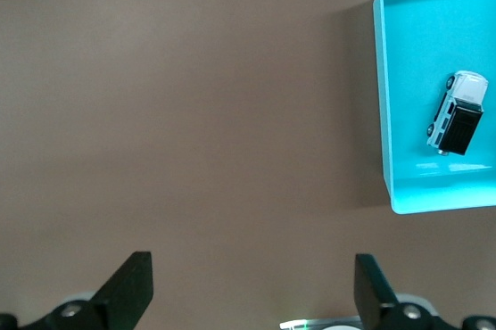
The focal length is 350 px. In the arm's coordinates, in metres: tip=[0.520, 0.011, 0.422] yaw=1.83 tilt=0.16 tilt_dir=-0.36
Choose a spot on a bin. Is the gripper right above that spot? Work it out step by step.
Bin: at (382, 99)
Spot straight below the gripper: (294, 109)
Gap right in the picture ~ 0.132 m
Gap up in the picture ~ 0.024 m
Picture right, in the arm's axes = (cos(yaw), sin(yaw)) = (cos(1.83), sin(1.83)) = (-0.256, 0.967)
Picture up, in the arm's axes = (-sin(yaw), cos(yaw)) = (-0.967, -0.256)
Move = gap right * picture right + gap up * picture up = 0.132 * (-0.256, 0.967) + 0.024 * (-0.967, -0.256) = (-0.057, 0.122) m
New position = tip + move = (0.520, 0.011) + (-0.057, 0.122) = (0.463, 0.133) m
Distance to move = sqrt((-0.057)**2 + 0.122**2) = 0.135 m
Lined up (within 0.02 m)? 0.135 >= 0.02, so no
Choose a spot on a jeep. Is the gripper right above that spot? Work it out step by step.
Jeep: at (458, 112)
Spot straight below the gripper: (294, 109)
Gap right in the picture ~ 0.242 m
Gap up in the picture ~ 0.005 m
Picture right, in the arm's axes = (cos(yaw), sin(yaw)) = (cos(1.83), sin(1.83)) = (-0.256, 0.967)
Picture up, in the arm's axes = (-sin(yaw), cos(yaw)) = (-0.967, -0.256)
Move = gap right * picture right + gap up * picture up = 0.242 * (-0.256, 0.967) + 0.005 * (-0.967, -0.256) = (-0.067, 0.233) m
New position = tip + move = (0.520, 0.011) + (-0.067, 0.233) = (0.453, 0.244) m
Distance to move = sqrt((-0.067)**2 + 0.233**2) = 0.242 m
Lined up (within 0.02 m)? 0.242 >= 0.02, so no
